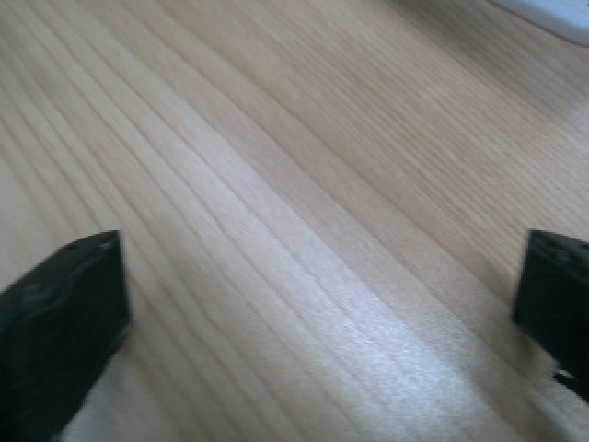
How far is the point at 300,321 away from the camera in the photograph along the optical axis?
0.10 m

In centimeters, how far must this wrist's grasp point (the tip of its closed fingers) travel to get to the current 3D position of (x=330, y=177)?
2.0

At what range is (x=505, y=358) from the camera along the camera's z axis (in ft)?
0.31

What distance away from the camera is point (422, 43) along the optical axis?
13.9cm

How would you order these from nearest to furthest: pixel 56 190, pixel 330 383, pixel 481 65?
pixel 330 383 < pixel 56 190 < pixel 481 65

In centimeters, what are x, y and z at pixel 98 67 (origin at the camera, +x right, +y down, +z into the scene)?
(-6.7, -5.3, 13.5)

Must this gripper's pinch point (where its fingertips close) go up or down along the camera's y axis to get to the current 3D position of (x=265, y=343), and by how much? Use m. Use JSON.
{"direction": "down", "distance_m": 0.023}

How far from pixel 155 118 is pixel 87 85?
0.095 ft

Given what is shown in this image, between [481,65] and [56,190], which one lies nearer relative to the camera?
[56,190]

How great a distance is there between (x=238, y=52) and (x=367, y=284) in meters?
0.09

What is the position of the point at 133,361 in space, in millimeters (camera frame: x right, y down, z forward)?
(-39, 34, 94)

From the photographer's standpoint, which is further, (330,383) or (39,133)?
(39,133)

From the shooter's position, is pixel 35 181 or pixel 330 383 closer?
pixel 330 383

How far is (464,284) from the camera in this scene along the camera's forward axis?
10.3 centimetres

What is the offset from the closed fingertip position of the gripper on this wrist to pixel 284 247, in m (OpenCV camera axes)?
(-0.009, 0.001, -0.006)

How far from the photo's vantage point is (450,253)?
0.349ft

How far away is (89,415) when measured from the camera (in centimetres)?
8.9

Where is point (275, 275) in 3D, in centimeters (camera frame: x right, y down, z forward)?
(-0.5, 1.4, 10.4)

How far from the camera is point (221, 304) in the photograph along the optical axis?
10.0 cm

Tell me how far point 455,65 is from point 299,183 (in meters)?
0.07

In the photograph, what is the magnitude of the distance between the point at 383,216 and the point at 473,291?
0.03 metres

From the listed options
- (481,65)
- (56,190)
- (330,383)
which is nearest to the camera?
(330,383)

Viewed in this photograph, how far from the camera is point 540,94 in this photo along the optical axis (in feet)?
0.42

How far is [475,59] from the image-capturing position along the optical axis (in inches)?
5.33

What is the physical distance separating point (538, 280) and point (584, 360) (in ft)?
0.05

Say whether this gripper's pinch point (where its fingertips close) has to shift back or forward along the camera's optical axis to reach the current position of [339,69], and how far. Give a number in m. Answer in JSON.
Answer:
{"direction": "forward", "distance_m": 0.021}

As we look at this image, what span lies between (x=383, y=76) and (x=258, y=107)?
4.3 cm
